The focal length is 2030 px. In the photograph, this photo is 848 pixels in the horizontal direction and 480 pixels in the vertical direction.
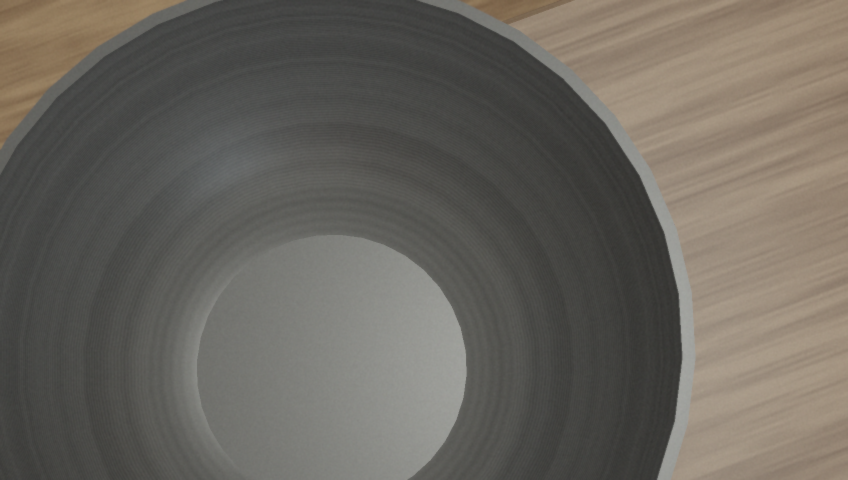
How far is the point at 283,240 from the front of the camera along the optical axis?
539 mm

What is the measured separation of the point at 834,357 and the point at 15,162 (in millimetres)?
218

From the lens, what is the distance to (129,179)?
0.52 m

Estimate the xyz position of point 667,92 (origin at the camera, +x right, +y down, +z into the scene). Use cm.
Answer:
(6.6, -4.0, 54.9)

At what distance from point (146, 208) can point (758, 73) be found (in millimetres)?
168

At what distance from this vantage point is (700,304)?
1.769ft

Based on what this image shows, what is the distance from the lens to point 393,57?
0.51 m

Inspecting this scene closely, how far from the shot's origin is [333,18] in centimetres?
50.1

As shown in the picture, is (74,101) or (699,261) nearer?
(74,101)

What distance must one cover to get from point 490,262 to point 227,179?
0.07 meters

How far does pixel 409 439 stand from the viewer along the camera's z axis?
53.0 centimetres

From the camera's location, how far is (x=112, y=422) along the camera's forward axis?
52.1cm

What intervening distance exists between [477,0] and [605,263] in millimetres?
964

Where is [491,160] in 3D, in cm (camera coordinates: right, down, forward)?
(1.7, -2.0, 52.2)

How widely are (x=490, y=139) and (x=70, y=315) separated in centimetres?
11.6

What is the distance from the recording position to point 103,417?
520mm

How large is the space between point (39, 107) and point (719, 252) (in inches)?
7.22

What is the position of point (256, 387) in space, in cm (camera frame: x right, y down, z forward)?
(-4.4, 3.9, 53.3)

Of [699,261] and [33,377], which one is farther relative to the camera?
[699,261]

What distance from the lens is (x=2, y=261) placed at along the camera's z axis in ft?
1.62
